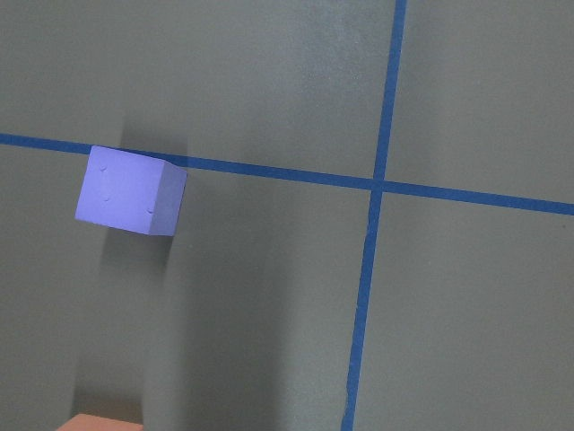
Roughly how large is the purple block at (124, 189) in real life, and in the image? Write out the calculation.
Real size ≈ 8.0 cm
Opposite edges: (84, 181), (180, 202)
Size in the image = √((180 − 84)² + (202 − 181)²) = 98 px
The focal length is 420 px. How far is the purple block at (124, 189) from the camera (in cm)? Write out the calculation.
Depth = focal length × real size ÷ size in the image = 420 × 8.0 ÷ 98 = 34.3 cm
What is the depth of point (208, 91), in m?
0.390
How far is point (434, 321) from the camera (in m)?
0.365
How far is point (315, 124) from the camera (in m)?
0.382
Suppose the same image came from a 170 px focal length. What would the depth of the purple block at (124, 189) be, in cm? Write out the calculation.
Depth = focal length × real size ÷ size in the image = 170 × 8.0 ÷ 98 = 13.9 cm
